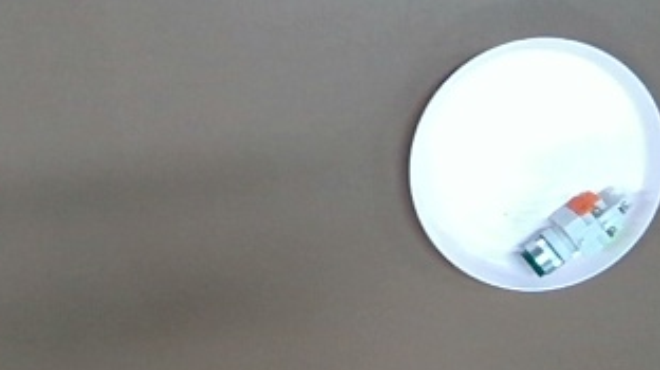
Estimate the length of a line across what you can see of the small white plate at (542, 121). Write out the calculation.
True size ≈ 18.3 cm
Opposite edges: (539, 39), (539, 290)
Size in the image = 290 − 39 = 251 px
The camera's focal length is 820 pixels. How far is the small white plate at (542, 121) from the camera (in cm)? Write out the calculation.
Distance from the camera = focal length × true size ÷ size in the image = 820 × 18.3 ÷ 251 = 59.8 cm
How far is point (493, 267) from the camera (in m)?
0.613
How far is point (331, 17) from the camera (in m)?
0.591
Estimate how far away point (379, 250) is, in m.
0.623
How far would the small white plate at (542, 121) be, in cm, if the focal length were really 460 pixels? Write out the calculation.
Distance from the camera = focal length × true size ÷ size in the image = 460 × 18.3 ÷ 251 = 33.5 cm
